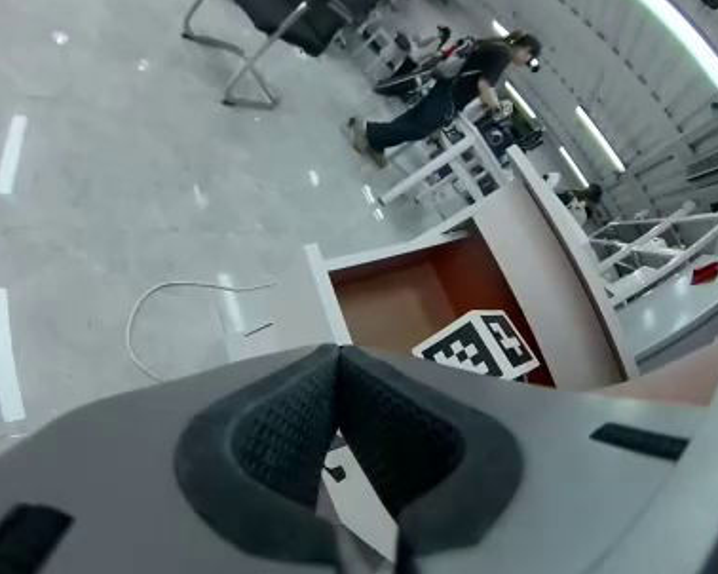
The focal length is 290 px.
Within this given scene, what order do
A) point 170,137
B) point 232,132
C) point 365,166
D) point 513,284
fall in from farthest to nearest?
point 365,166 → point 232,132 → point 170,137 → point 513,284

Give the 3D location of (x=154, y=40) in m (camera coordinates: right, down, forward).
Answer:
(-0.890, -1.001, 0.754)

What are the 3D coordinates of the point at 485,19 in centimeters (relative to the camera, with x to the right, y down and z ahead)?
(226.6, -422.6, 325.5)

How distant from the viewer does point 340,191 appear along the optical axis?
153.7 cm

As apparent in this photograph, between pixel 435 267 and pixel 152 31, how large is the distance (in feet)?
4.94

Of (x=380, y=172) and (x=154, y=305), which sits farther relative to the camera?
(x=380, y=172)

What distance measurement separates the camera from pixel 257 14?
2.216 feet

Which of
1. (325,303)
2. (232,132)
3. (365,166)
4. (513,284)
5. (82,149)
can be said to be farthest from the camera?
(365,166)

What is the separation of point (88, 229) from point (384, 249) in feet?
2.20

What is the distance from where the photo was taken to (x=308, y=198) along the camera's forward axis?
4.118 ft

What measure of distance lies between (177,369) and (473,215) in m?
0.66

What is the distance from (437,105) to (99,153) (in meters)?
1.92

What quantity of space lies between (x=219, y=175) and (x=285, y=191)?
0.32 m

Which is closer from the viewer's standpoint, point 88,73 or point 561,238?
point 561,238

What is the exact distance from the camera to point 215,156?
88.2 cm

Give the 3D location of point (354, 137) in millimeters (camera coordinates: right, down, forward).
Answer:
(-25, -1156, 2040)

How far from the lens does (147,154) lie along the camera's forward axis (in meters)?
0.66

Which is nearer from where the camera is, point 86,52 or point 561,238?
point 561,238

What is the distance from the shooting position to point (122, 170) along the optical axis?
591mm

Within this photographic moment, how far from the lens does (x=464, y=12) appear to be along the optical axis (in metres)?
3.30

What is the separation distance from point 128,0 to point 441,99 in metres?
1.96

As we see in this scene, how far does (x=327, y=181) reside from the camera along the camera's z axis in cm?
146.1

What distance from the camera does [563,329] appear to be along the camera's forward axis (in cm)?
32.5
